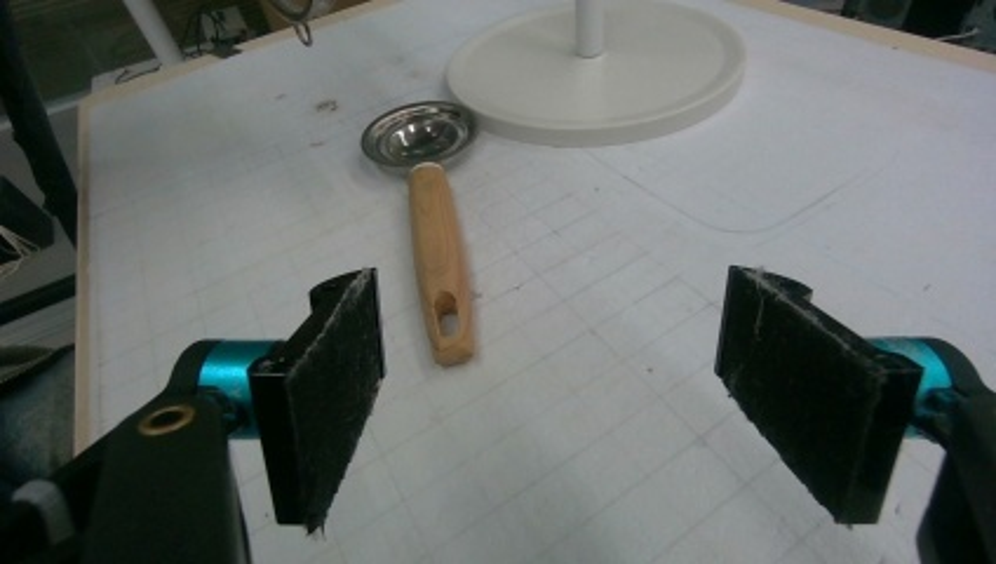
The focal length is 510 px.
Tell me if the wooden handle @ (440, 264) would slide into a 0.05m opening without touching the sides. Write 1 for yes and 0 for no.
1
